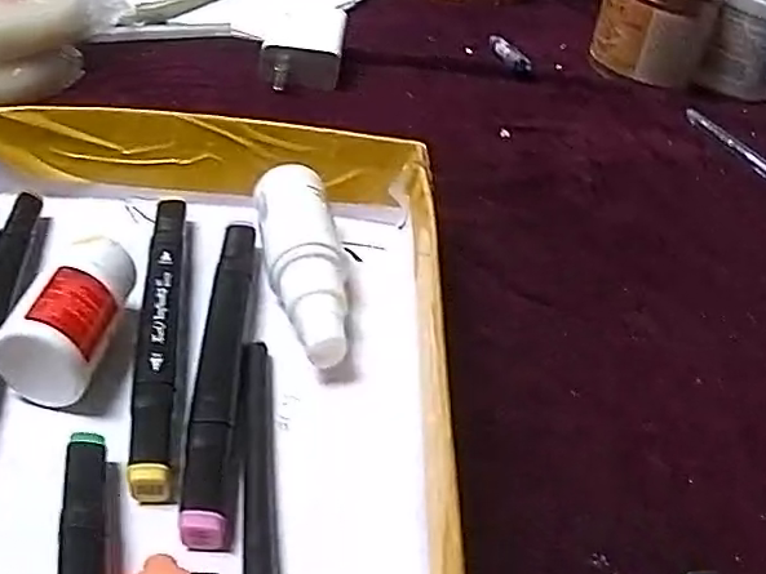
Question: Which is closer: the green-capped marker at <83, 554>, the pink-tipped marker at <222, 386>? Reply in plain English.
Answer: Checking the green-capped marker at <83, 554> against the pink-tipped marker at <222, 386>, the one with less depth is the green-capped marker.

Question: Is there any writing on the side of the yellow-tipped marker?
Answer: Yes, white writing.

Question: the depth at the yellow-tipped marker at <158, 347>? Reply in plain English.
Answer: The yellow-tipped marker at <158, 347> is at a depth of 241 mm.

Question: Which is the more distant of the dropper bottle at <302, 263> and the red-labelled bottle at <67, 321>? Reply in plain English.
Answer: As for the dropper bottle at <302, 263> and the red-labelled bottle at <67, 321>, the farther away is the dropper bottle.

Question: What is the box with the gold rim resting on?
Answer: It is resting on a dark maroon cloth.

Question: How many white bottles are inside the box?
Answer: Two.

